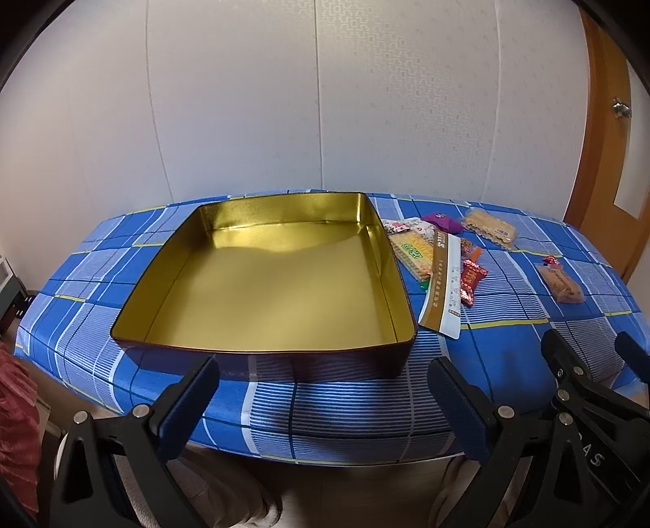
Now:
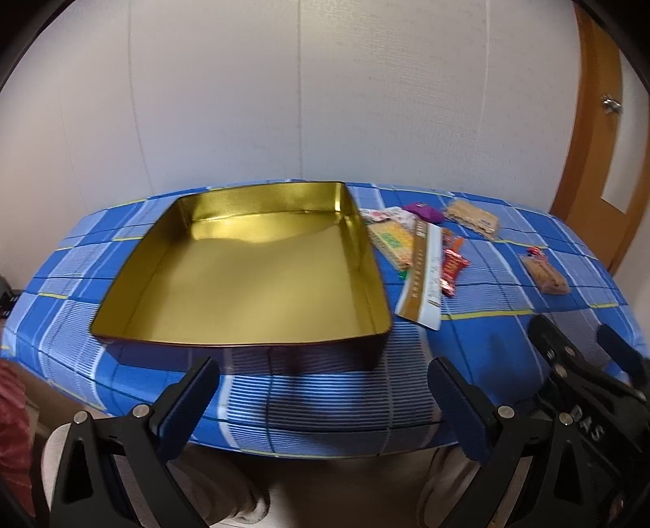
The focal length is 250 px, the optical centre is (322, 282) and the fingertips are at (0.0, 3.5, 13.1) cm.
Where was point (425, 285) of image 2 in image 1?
[445, 295]
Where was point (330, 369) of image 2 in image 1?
[353, 377]
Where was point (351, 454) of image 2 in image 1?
[371, 460]
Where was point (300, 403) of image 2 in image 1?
[323, 410]
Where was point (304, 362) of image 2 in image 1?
[327, 370]
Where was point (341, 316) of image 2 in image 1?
[364, 324]
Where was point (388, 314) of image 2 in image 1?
[412, 323]
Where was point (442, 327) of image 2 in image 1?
[461, 336]
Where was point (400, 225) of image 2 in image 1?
[420, 236]
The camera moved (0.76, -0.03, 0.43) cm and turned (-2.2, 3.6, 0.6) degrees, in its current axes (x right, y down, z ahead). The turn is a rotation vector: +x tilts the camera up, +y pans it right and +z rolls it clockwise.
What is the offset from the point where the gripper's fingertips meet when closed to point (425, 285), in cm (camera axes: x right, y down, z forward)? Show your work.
Same point in image 1: (445, 295)
Lens distortion: small
Corrected for the turn = (445, 295) rotated by (2.2, -3.6, -0.6) degrees = (426, 284)
Parallax in x = 426 - 425 = 1 px, too small to triangulate
Depth by eye ≈ 23.7 cm
Right of the camera ≈ 10.4 cm
Down from the camera ≈ 0.3 cm
Offset = (right, down, depth) - fingertips = (10.4, 0.3, 23.7) - (0.0, 3.5, 13.1) = (10.4, -3.2, 10.6) cm
Between the fingers? no
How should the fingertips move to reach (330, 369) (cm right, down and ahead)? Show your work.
Same point in image 1: (353, 377)
Lens distortion: small
Corrected for the turn = (353, 377) rotated by (2.2, -3.6, -0.6) degrees = (338, 365)
Parallax in x = 338 - 330 = 8 px, too small to triangulate
Depth by eye ≈ 19.1 cm
Right of the camera ≈ 0.6 cm
Down from the camera ≈ 6.9 cm
Offset = (right, down, depth) - fingertips = (0.6, 6.9, 19.1) - (0.0, 3.5, 13.1) = (0.6, 3.4, 6.0) cm
Between the fingers? no
